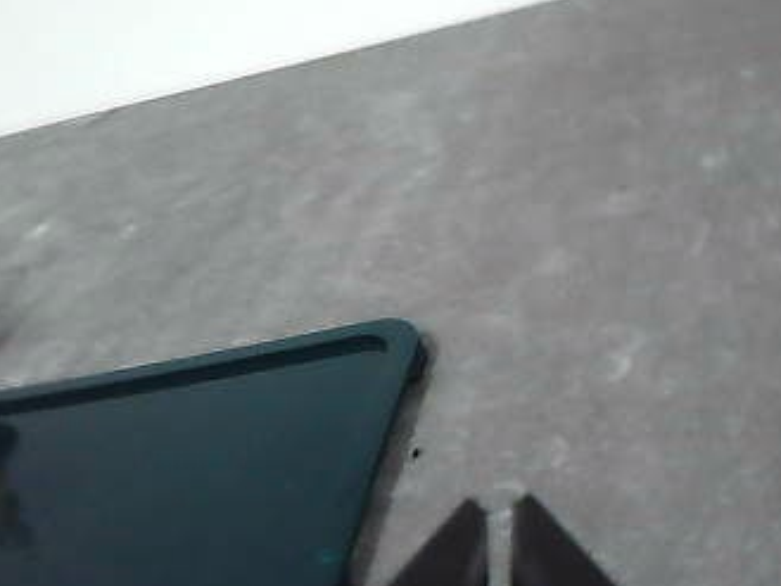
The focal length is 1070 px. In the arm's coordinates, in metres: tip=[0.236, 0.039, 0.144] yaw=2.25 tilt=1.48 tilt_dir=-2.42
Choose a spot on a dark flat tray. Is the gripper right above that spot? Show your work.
Dark flat tray: at (122, 530)
Going straight down, the gripper lands: below the image
Gap right in the image: about -0.174 m
Gap up in the image: about 0.187 m
Image right, in the arm's axes = (cos(yaw), sin(yaw)) = (cos(2.25), sin(2.25)) = (-0.628, 0.778)
Image up, in the arm's axes = (-sin(yaw), cos(yaw)) = (-0.778, -0.628)
Move = gap right * image right + gap up * image up = -0.174 * (-0.628, 0.778) + 0.187 * (-0.778, -0.628) = (-0.036, -0.253) m
Goal = tip + move = (0.236, 0.039) + (-0.036, -0.253) = (0.200, -0.214) m
Length of the move = sqrt((-0.036)^2 + (-0.253)^2) = 0.256 m
Lined up (within 0.02 m)? 0.256 >= 0.02, so no
